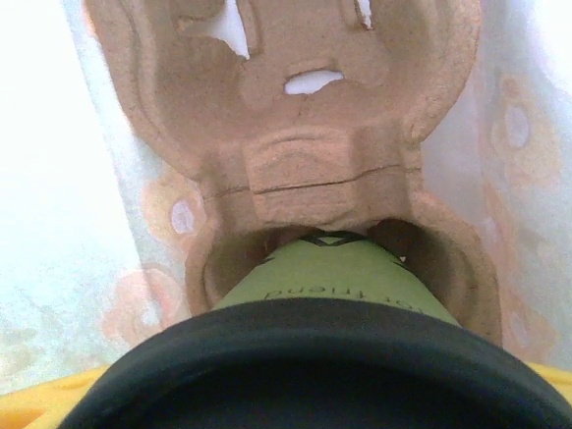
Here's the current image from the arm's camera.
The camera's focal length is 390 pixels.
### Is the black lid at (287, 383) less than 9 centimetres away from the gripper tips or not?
Yes.

